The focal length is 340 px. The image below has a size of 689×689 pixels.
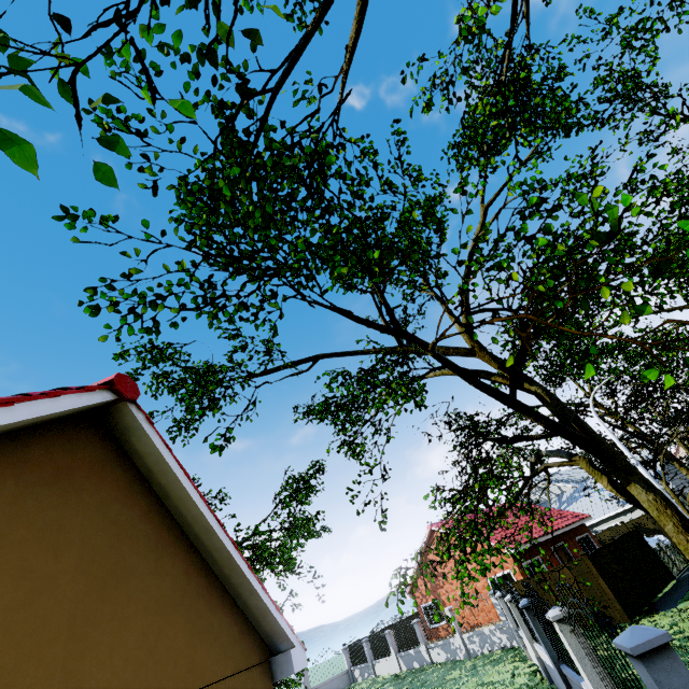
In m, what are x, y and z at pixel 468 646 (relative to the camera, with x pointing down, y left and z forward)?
(16.81, -6.92, 19.17)

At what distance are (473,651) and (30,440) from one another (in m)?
24.8

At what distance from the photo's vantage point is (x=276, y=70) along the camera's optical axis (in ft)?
13.1

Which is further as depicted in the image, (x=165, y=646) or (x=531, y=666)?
(x=531, y=666)

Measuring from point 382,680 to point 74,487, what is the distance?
94.0 ft

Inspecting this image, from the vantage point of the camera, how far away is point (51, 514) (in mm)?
2627

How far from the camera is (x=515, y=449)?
531 inches

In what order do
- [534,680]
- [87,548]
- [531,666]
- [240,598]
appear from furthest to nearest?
[531,666] > [534,680] > [240,598] > [87,548]

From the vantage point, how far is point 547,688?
37.1 ft

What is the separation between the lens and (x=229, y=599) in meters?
4.20

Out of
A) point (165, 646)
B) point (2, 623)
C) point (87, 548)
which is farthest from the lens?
point (165, 646)

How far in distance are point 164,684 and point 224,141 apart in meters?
5.69

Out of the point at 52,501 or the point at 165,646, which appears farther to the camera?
the point at 165,646

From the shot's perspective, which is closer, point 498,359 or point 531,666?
point 498,359

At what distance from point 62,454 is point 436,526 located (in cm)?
2665

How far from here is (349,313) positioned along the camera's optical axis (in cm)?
593

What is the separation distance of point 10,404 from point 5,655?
1.49m

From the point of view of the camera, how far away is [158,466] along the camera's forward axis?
3.72 m

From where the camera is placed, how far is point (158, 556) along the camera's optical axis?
11.3 ft

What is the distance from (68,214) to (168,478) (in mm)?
3161

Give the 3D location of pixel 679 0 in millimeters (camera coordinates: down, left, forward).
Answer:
(-8378, -8168, 8391)

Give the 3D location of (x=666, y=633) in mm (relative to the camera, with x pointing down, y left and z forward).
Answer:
(2945, -3285, 3510)

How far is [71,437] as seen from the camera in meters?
3.08
